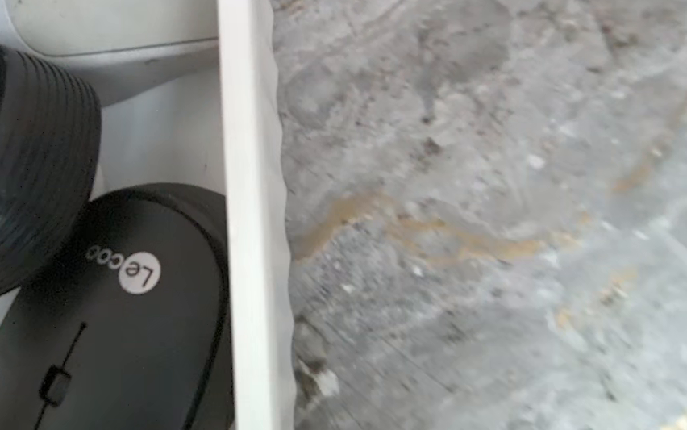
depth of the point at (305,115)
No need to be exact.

It's 156 mm away.

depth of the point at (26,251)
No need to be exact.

It's 96 mm away.

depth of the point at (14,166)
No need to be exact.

It's 92 mm away.

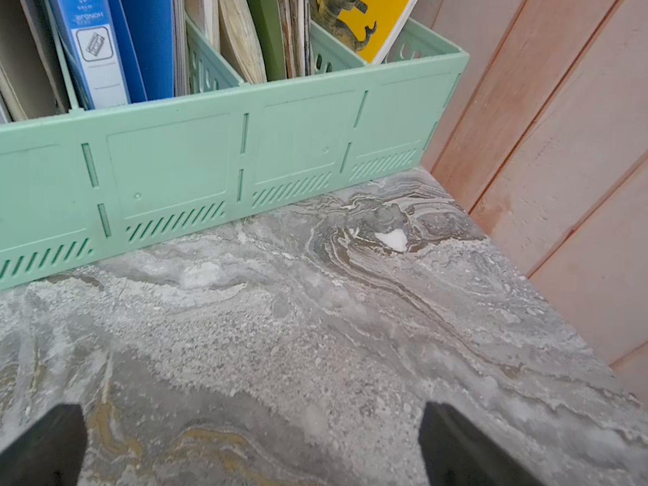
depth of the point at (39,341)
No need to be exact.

It's 165 mm away.

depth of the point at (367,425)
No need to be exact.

It's 187 mm away.

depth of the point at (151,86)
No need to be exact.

It's 195 mm away.

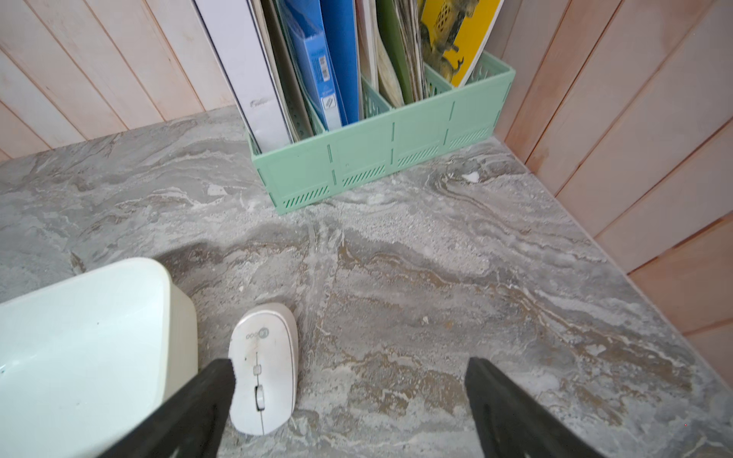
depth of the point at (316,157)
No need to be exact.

It's 292 mm away.

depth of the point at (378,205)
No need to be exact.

It's 332 mm away.

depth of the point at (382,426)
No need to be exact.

It's 209 mm away.

